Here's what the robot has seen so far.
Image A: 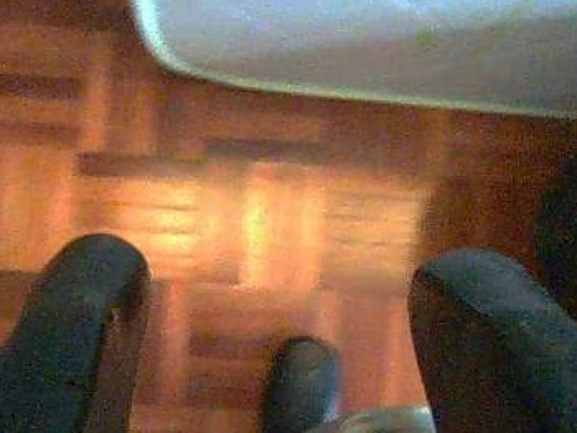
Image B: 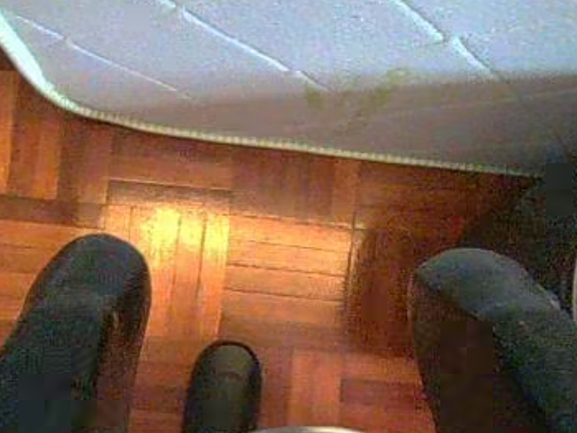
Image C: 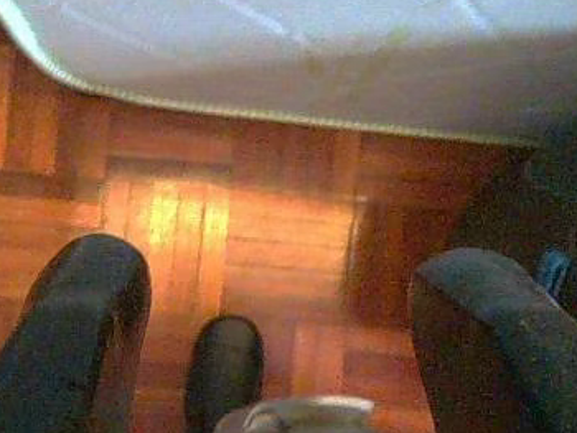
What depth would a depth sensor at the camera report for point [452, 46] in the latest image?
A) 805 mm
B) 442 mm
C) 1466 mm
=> B
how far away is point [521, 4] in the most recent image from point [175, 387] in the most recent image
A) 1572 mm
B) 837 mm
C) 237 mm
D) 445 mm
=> D
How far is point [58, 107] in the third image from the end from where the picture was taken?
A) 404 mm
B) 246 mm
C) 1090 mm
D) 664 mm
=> D
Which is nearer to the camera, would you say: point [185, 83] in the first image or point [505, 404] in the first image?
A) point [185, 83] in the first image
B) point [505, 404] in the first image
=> B
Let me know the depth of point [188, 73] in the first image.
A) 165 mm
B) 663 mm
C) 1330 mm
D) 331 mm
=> B
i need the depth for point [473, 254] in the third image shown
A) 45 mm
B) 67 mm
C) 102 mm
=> C
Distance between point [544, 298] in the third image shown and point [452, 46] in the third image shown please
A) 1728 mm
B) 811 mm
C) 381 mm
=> C
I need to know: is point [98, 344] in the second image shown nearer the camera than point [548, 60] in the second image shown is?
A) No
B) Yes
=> B
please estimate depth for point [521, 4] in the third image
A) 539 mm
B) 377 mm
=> B
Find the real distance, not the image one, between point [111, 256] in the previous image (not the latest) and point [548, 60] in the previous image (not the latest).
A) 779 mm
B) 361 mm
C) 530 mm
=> B
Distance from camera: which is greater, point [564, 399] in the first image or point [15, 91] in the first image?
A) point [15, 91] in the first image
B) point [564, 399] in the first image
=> A
